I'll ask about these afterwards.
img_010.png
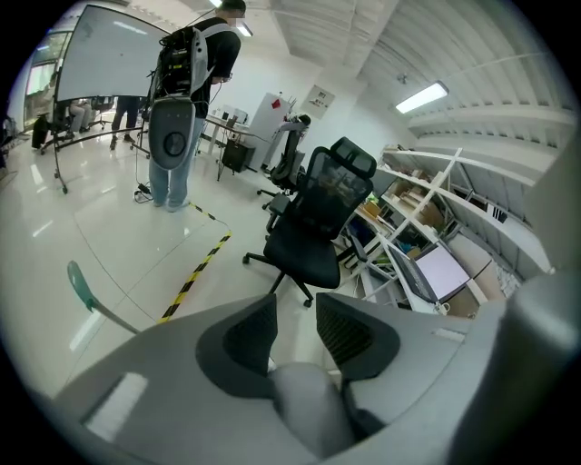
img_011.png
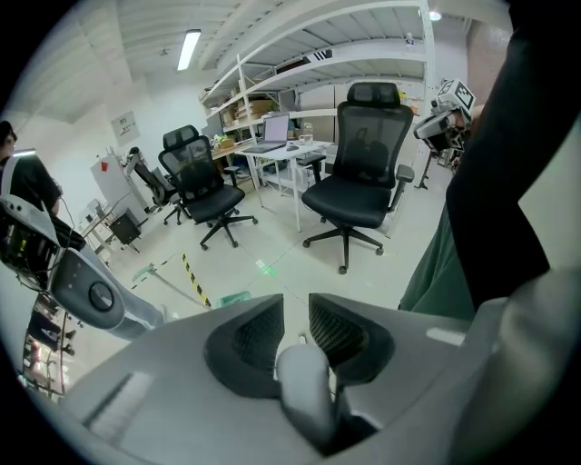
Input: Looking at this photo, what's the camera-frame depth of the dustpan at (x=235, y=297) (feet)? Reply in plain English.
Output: The dustpan at (x=235, y=297) lies at roughly 2.9 ft from the camera.
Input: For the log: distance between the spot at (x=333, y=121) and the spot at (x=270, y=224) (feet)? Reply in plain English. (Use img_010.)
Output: The estimated distance from the spot at (x=270, y=224) to the spot at (x=333, y=121) is 8.8 ft.
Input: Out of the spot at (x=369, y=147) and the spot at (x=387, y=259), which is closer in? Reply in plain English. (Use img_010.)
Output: Between the spot at (x=369, y=147) and the spot at (x=387, y=259), the one that comes first in depth is the spot at (x=387, y=259).
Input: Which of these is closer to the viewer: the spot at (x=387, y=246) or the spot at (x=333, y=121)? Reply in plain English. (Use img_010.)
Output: Of the two, the spot at (x=387, y=246) and the spot at (x=333, y=121), the one nearest the camera is the spot at (x=387, y=246).
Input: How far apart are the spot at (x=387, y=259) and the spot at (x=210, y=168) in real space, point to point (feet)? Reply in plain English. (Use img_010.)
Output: The straight-line distance between the spot at (x=387, y=259) and the spot at (x=210, y=168) is 9.3 ft.
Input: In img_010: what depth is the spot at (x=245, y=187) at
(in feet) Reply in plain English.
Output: From where the picture was taken, the spot at (x=245, y=187) is about 6.5 ft away.
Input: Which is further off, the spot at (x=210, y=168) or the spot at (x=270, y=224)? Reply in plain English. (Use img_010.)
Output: Comparing the spot at (x=210, y=168) with the spot at (x=270, y=224), the object at greater depth is the spot at (x=210, y=168).
